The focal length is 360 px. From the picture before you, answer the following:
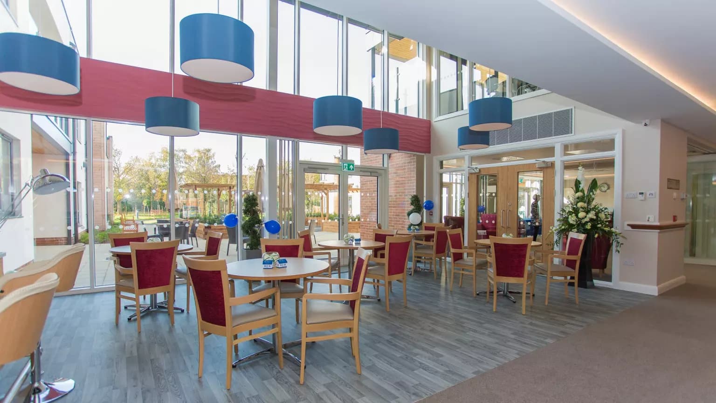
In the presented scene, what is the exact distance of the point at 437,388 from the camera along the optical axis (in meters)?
2.76

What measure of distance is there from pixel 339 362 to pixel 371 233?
5.48 meters

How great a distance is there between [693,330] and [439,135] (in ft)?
20.2

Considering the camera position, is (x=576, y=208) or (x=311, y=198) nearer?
(x=576, y=208)

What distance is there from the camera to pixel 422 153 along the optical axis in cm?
913

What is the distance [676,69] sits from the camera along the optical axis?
442cm

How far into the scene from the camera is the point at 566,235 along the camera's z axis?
21.1 ft

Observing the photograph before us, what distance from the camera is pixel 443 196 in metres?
9.21

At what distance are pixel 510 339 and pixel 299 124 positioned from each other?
532 cm

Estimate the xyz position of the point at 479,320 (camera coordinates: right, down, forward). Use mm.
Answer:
(1464, 1436, 4336)

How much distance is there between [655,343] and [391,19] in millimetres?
4095

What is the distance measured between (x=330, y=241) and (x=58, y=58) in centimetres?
374

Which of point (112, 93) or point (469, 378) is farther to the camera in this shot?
point (112, 93)

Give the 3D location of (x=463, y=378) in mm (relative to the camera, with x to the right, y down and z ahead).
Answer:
(857, 1439, 2918)

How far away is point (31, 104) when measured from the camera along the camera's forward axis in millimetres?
4961

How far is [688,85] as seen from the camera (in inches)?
198

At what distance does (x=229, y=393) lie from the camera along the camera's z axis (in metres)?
2.69

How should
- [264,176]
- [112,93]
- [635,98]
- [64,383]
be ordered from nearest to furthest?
[64,383] → [635,98] → [112,93] → [264,176]

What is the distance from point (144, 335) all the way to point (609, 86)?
588 cm

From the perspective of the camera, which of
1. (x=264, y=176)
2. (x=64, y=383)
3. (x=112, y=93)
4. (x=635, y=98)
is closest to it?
(x=64, y=383)

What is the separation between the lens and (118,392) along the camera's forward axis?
2.71 meters

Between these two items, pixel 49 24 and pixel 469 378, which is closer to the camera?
pixel 469 378

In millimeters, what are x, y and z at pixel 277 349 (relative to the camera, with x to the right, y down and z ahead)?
(-736, 1350, 3291)
